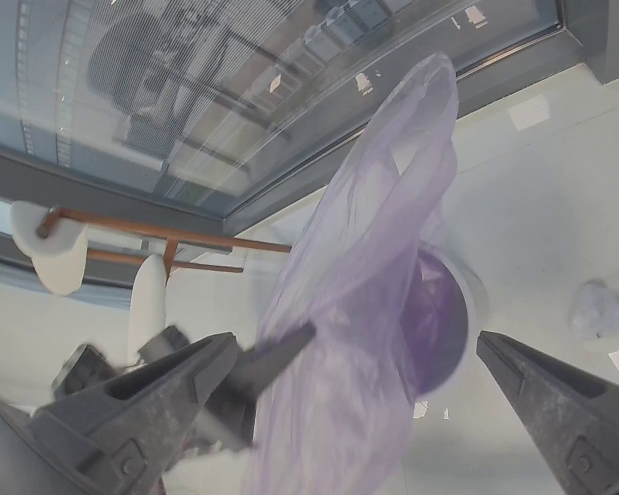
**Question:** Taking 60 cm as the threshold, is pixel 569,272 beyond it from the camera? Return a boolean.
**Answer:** False

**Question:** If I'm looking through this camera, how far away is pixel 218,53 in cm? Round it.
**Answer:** Its depth is about 46 cm.

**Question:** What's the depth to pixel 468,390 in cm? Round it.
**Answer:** It's roughly 42 cm from the lens.

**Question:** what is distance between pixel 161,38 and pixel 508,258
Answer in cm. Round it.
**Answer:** Roughly 83 cm.

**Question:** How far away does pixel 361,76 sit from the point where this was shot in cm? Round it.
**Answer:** About 53 cm.

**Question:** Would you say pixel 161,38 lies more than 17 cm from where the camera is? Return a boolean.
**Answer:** True

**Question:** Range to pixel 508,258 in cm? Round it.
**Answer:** It's roughly 40 cm from the lens.

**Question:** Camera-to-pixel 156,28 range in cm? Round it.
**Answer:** Estimated at 38 cm.

